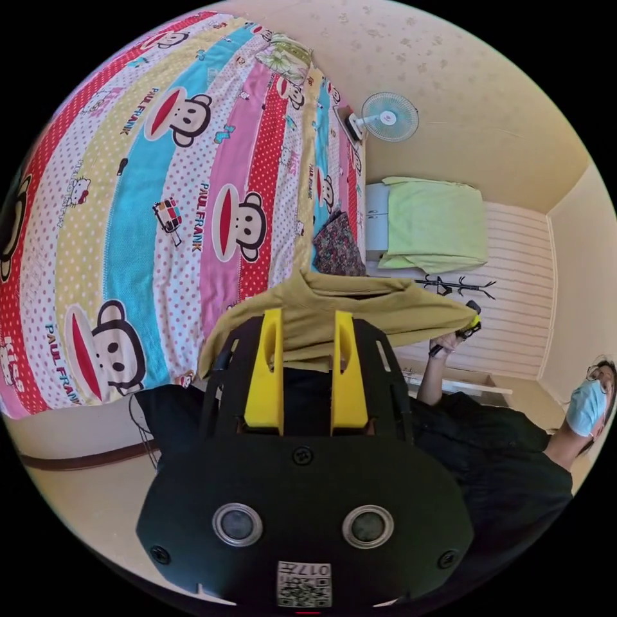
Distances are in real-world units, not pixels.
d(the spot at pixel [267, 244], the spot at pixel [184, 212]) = 23 cm
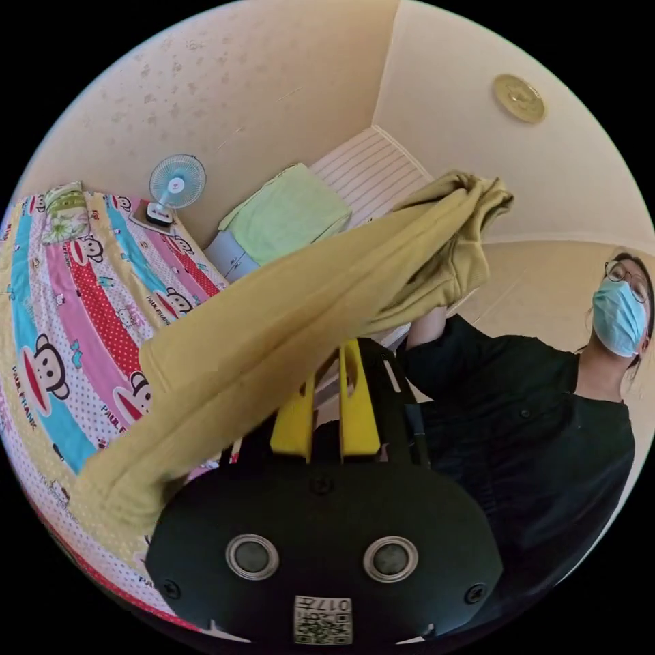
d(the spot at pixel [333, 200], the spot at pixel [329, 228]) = 30 cm
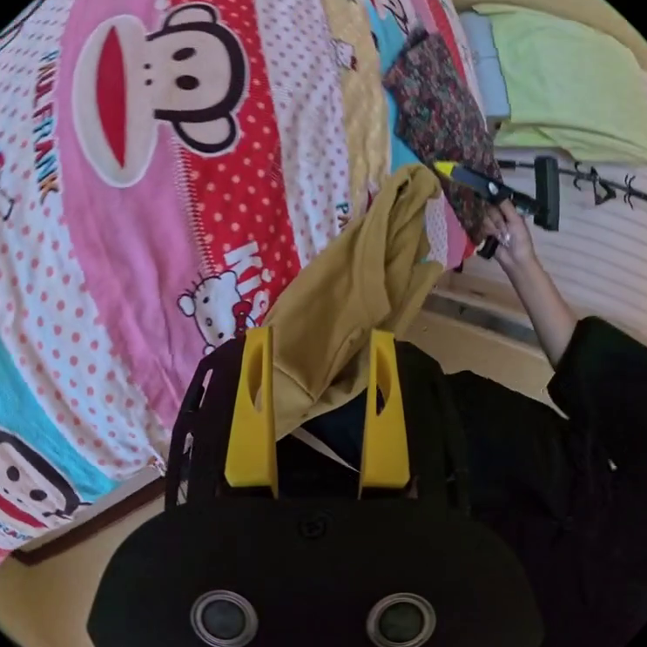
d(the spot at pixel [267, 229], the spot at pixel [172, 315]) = 11 cm
